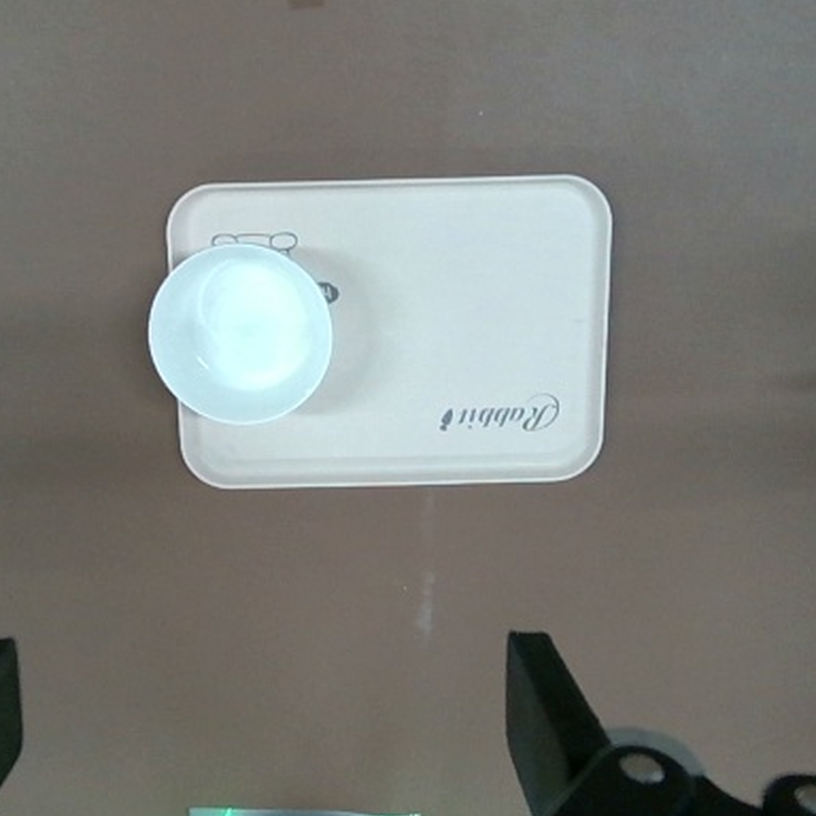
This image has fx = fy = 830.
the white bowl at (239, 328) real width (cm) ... 12
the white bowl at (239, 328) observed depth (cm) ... 57
